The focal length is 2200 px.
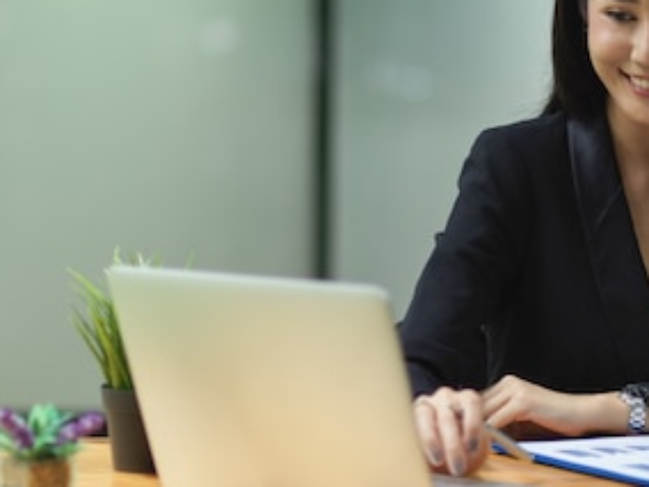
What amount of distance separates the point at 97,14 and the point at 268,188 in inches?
27.8

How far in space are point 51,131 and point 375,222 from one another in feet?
3.22

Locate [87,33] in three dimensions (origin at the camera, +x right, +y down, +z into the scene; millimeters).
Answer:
(-686, -610, 6413)

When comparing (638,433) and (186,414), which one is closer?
(186,414)

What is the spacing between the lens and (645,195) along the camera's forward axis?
2.76 m

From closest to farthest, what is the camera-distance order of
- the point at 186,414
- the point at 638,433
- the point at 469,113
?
the point at 186,414
the point at 638,433
the point at 469,113

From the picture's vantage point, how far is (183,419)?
6.49ft

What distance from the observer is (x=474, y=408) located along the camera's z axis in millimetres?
2132

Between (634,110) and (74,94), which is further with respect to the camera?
(74,94)

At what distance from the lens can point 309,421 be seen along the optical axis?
1.87m

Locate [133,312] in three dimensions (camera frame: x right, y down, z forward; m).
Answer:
(-0.17, 0.06, 1.97)

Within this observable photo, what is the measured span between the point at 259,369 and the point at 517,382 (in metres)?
0.61

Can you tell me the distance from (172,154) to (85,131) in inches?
10.3

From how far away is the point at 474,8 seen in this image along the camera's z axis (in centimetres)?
631

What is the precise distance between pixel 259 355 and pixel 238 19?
4.58 meters

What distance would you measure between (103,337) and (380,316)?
47 centimetres

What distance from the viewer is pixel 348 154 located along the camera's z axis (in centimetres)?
640

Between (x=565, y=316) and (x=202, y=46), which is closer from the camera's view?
(x=565, y=316)

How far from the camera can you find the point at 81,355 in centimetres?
654

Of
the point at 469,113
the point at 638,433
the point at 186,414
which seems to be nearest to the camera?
the point at 186,414

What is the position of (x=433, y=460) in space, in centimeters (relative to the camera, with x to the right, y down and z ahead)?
(11, 21, 213)

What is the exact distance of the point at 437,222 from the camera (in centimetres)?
644

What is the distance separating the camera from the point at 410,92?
6399mm
